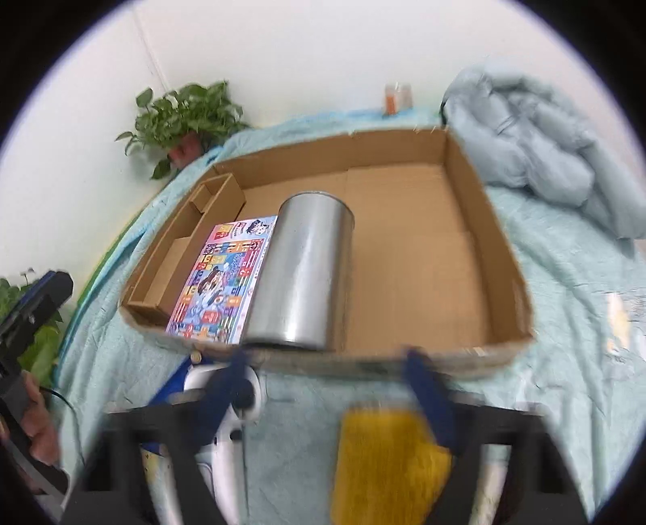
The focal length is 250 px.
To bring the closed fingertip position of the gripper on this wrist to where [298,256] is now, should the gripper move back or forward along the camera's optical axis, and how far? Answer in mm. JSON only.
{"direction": "forward", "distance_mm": 73}

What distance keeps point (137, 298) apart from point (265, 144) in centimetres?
59.4

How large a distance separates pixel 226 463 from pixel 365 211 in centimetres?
34.2

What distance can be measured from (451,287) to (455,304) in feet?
0.069

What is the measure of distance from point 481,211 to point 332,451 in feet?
0.920

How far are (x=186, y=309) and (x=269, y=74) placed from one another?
82.6cm

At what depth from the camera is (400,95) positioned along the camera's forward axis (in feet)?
1.868

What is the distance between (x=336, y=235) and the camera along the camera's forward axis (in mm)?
221

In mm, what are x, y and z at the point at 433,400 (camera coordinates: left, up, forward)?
(-41, -45, 79)

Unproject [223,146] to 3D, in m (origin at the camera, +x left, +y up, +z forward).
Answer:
(0.318, 0.417, 0.648)

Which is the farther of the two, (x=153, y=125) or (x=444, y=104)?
(x=153, y=125)

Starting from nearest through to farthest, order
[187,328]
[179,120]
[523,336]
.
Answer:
[523,336] < [187,328] < [179,120]

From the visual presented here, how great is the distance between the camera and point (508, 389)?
6.31 inches

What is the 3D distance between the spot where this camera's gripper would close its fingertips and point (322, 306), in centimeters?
5.4

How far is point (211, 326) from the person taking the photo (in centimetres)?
23.4

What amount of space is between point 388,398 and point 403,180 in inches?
12.37

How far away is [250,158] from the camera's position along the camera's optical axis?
422 millimetres

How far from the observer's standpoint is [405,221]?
0.999ft

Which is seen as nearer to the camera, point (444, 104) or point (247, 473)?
point (247, 473)

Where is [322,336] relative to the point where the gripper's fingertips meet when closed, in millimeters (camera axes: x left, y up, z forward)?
(3, -3, 41)

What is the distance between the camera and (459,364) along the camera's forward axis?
0.504 feet

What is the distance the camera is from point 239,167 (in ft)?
1.436

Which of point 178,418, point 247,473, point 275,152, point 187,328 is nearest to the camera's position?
point 178,418

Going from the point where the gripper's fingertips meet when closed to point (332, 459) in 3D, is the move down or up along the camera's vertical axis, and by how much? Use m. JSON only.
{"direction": "down", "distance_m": 0.115}

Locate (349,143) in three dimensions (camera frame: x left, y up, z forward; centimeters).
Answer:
(-4.1, 23.3, 37.9)

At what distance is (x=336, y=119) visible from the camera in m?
0.641
